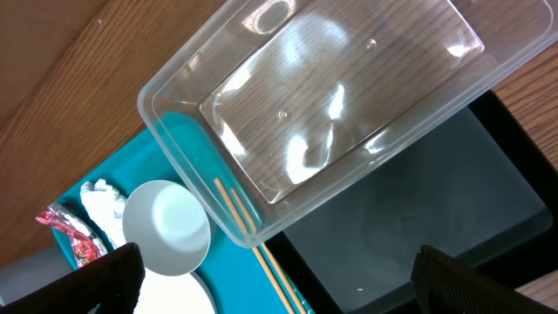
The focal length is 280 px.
Horizontal direction for moving the crinkled red snack wrapper to the white bowl near (166, 221)? (left/right)
a. right
b. left
=> a.
hand right of the white tissue?
a. Yes
b. No
=> a.
Is it true that advancing the gripper 0.5 m would make its fingertips overshoot the crinkled red snack wrapper?
a. No
b. Yes
=> b.
